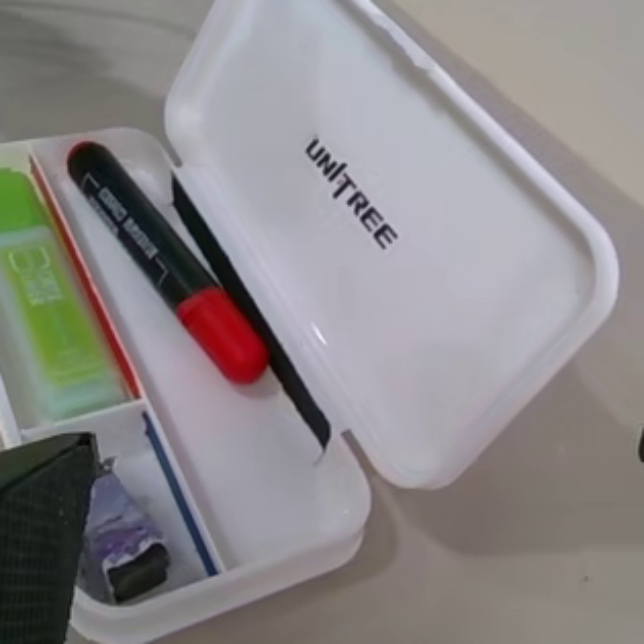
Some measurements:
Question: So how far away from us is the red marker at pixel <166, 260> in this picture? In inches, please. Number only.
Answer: 10.9

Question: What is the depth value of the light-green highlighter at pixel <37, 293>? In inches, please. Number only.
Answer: 10.5

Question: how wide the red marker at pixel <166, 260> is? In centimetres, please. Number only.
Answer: 1.8

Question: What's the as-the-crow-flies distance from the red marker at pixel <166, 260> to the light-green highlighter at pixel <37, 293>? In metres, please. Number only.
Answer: 0.044

